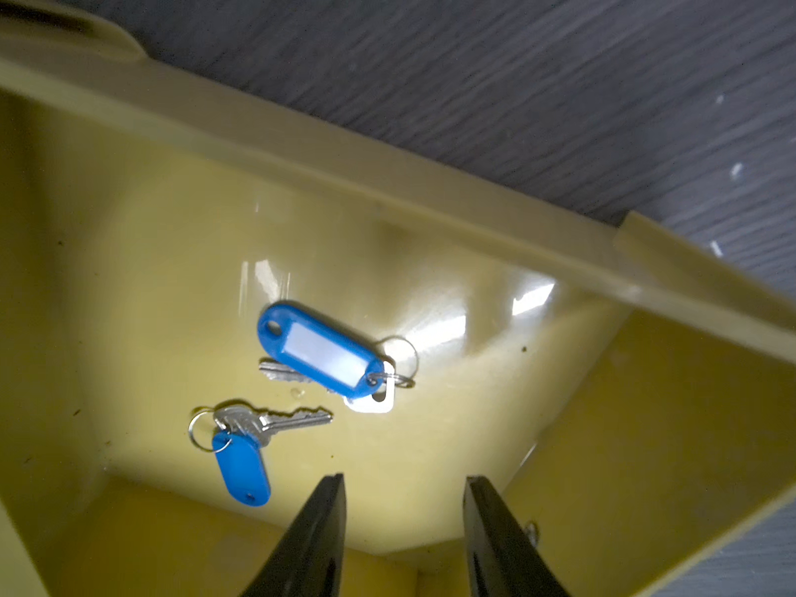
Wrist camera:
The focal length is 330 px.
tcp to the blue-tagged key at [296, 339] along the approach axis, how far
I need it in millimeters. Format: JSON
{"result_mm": 39}
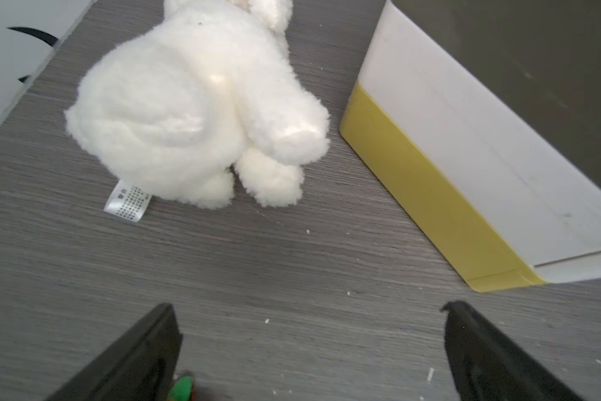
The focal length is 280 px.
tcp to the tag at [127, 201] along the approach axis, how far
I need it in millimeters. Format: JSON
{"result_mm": 118}
